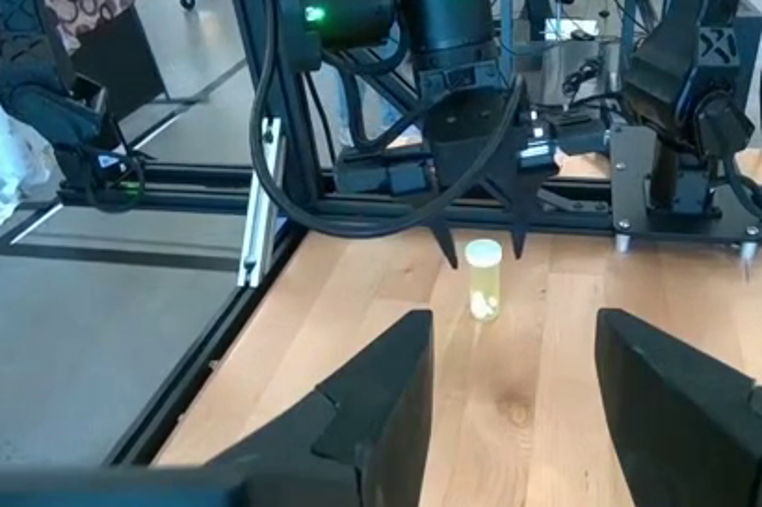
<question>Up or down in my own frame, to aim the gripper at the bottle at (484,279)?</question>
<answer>Down</answer>
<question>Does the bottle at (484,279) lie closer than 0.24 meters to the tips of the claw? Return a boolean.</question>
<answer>False</answer>
